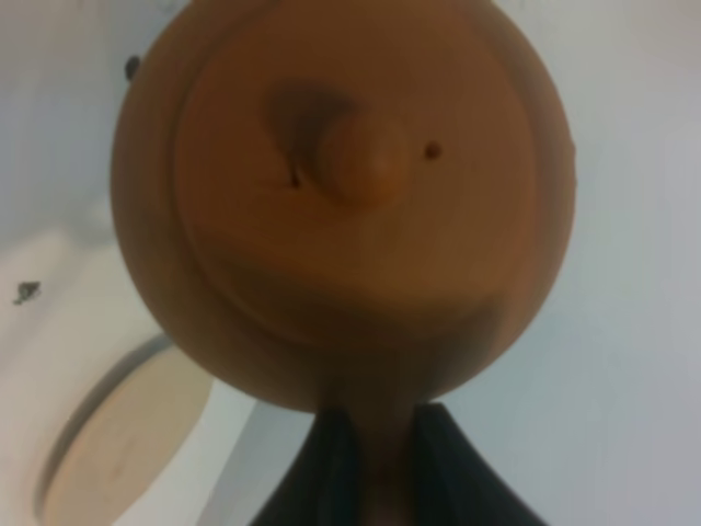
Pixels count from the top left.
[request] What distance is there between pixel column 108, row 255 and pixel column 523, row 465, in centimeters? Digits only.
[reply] 40.8
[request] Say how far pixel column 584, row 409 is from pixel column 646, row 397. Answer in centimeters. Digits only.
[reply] 4.5
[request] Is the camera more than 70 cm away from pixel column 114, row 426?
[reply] No.
